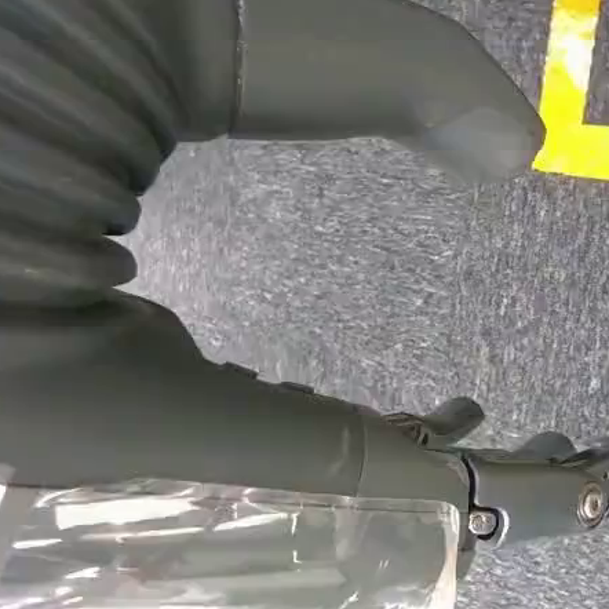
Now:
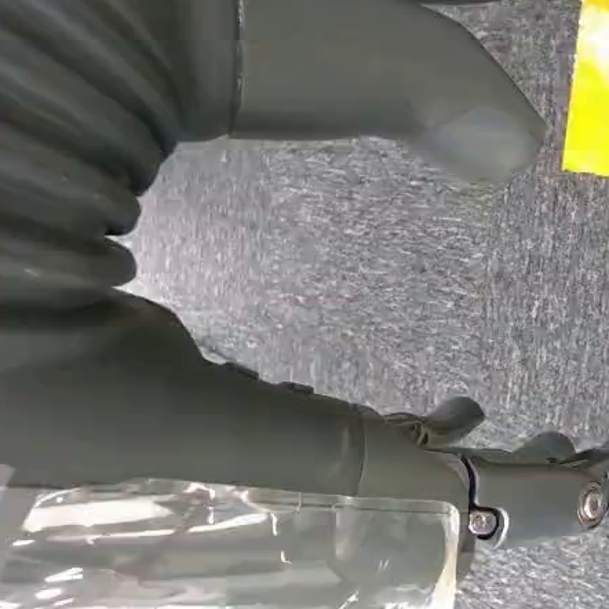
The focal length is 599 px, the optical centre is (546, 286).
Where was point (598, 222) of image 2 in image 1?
[566, 221]
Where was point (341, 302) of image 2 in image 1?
[309, 299]
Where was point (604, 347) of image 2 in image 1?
[570, 345]
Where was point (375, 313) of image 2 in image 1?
[343, 310]
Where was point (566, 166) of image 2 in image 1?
[536, 165]
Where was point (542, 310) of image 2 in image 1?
[510, 308]
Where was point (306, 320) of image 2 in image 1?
[273, 317]
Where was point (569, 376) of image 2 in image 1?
[536, 373]
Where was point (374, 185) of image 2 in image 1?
[344, 182]
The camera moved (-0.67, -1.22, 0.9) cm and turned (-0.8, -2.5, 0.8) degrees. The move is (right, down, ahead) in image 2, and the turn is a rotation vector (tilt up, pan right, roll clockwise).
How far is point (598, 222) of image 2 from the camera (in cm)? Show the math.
In image 1: (566, 221)
Lens distortion: small
Without the rotation = (566, 221) rotated by (0.8, 2.5, -0.8) degrees = (591, 212)
Disparity in y = 212 - 222 = -10 px
Pixels from centre = 212 - 286 = -74 px
Depth = (focal length * move down - pixels from centre * move ahead) / disparity = (599 * (-1.22) - (-74) * 0.9) / (-10) = (-730.78 - (-66.6)) / (-10) = -664.18 / (-10) = 66.4 cm
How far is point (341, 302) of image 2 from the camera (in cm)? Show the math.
In image 1: (309, 299)
Lens distortion: small
Without the rotation = (309, 299) rotated by (0.8, 2.5, -0.8) degrees = (339, 294)
Disparity in y = 294 - 302 = -8 px, too small to triangulate
Depth by eye ≈ 90.5 cm
